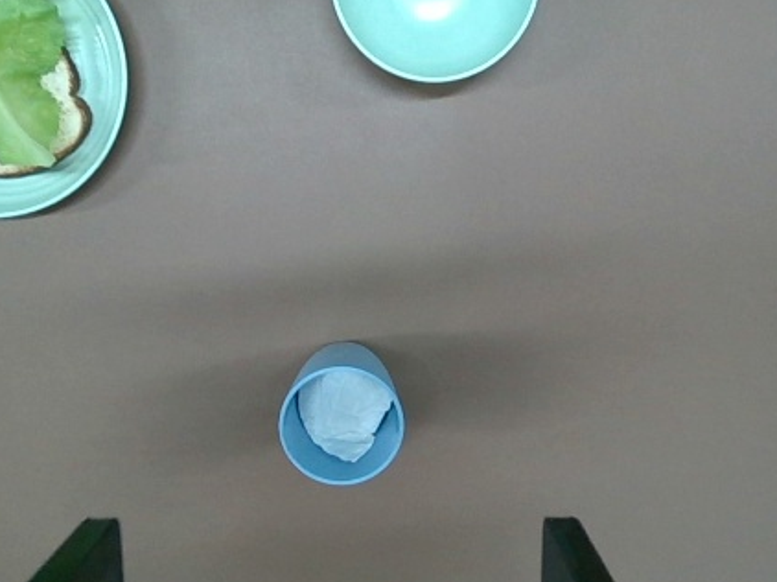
* **fingertip approach offset of the blue cup seen at [343, 356] (millimetres):** 338
